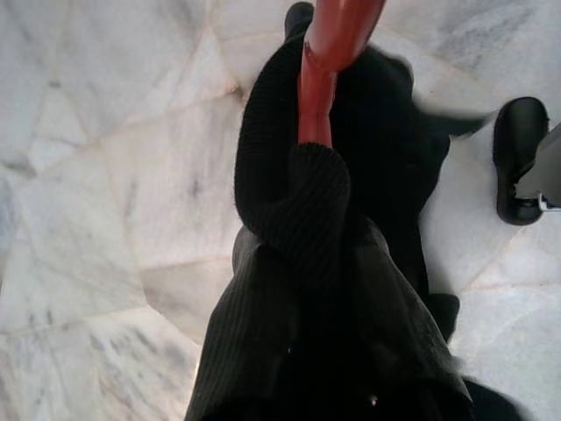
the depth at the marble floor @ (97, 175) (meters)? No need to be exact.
0.82 meters
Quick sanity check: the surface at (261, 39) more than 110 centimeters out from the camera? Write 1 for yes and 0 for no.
0
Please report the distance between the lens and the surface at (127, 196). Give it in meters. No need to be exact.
0.80 meters
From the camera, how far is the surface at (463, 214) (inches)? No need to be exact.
24 inches
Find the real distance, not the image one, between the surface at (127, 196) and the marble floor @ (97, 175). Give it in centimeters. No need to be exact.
9 centimeters
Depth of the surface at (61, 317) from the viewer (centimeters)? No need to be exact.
93 centimeters
